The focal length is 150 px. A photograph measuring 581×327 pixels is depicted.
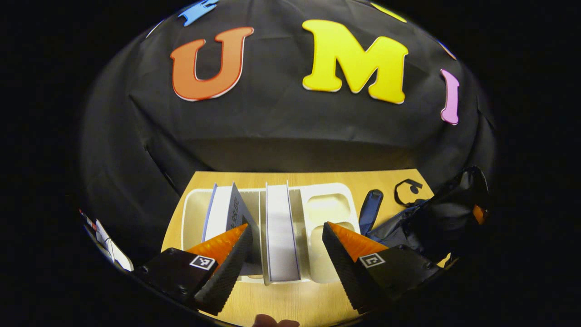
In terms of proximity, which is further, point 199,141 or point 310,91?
point 199,141

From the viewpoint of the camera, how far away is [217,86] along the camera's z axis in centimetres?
31.0

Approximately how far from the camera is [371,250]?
3.12 inches

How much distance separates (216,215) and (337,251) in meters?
0.152

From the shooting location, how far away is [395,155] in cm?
49.5

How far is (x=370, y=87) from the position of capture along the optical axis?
1.000 feet

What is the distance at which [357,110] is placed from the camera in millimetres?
365

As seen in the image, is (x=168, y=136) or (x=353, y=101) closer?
(x=353, y=101)

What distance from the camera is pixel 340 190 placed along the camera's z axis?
10.11 inches

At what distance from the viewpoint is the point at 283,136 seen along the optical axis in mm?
433

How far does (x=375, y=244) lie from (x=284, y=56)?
42.4 centimetres

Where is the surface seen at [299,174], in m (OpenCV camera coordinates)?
(0.038, 0.039, 0.543)

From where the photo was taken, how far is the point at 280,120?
395 millimetres

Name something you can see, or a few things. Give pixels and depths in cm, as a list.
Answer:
- cream bookshelf (195, 213): 22.4 cm

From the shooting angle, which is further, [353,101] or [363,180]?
[363,180]

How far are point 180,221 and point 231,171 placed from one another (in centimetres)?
30.5

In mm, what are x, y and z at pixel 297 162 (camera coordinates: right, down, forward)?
(28, -12, 516)

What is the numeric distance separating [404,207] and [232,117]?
696 millimetres
